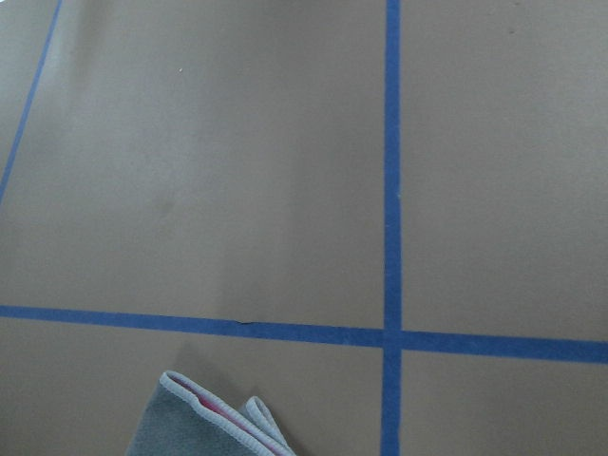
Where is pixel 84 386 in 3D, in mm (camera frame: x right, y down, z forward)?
(-161, 117, 320)

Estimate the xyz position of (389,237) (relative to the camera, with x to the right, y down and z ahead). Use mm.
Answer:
(50, 7, 260)

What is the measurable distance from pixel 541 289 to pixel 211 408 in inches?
7.43

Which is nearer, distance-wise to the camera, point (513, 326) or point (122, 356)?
point (513, 326)

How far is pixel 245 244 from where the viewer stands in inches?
11.83

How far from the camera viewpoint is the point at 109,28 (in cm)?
44.9

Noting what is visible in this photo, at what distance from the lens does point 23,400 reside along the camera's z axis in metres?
0.341

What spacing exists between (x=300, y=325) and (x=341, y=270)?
1.64 inches

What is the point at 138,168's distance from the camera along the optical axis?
36.8 cm

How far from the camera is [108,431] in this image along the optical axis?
0.981ft

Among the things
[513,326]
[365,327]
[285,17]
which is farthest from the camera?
[285,17]

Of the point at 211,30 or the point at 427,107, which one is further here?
the point at 211,30

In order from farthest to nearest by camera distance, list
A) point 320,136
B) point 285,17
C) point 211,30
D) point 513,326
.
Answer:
point 211,30
point 285,17
point 320,136
point 513,326

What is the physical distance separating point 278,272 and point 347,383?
0.081 meters

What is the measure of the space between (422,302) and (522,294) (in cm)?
5.0

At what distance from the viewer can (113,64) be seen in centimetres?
42.7

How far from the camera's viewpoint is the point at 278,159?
0.311m

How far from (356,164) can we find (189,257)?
0.137 metres

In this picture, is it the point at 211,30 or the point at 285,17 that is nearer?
the point at 285,17

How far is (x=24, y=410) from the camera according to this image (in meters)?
0.337

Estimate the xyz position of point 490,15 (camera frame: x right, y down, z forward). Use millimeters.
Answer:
(118, -134, 278)

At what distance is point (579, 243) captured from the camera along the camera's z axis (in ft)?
0.719

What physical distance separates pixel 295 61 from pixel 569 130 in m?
0.192
